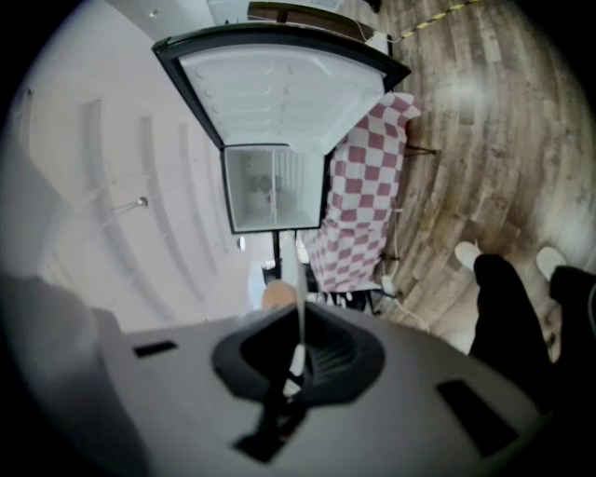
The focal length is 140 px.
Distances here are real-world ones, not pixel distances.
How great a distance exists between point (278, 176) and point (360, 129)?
482mm

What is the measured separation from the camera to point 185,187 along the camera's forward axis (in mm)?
3118

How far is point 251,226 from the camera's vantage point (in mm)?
657

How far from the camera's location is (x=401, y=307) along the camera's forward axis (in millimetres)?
994

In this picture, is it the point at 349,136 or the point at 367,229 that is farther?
the point at 367,229

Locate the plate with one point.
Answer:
(300, 304)

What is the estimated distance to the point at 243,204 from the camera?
75.4cm

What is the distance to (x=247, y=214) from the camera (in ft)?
2.56

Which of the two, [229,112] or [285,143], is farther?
[285,143]

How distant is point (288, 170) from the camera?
75.4cm

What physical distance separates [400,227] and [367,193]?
2.324 ft

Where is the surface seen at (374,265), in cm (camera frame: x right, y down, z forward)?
(49.0, 20.0, 85.7)

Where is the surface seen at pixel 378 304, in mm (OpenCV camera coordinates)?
(842, 753, 1320)

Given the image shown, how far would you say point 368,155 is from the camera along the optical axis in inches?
19.67

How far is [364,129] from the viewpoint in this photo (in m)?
0.45

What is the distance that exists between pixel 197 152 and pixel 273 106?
4349 mm

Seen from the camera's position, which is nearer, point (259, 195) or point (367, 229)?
point (367, 229)

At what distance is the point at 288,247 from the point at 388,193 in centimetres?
67.0
